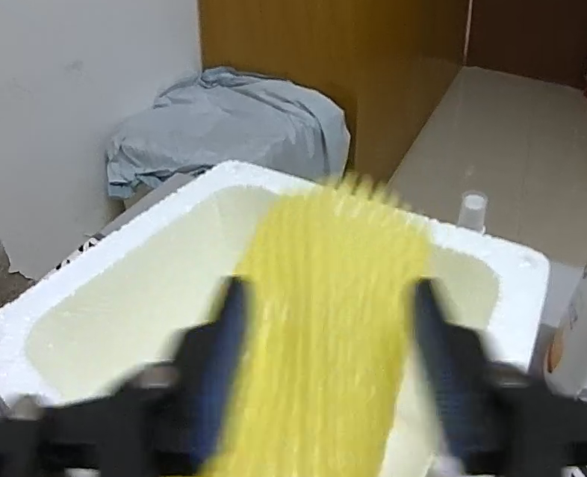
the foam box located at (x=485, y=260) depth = 18.0 centimetres
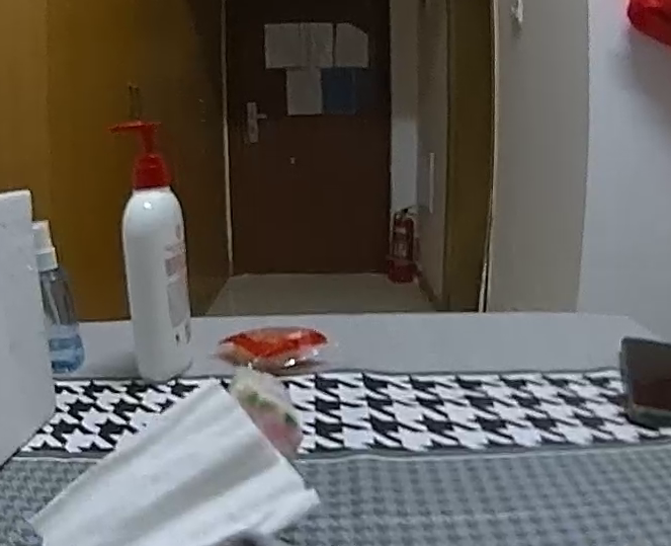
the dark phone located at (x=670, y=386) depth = 41.2 centimetres
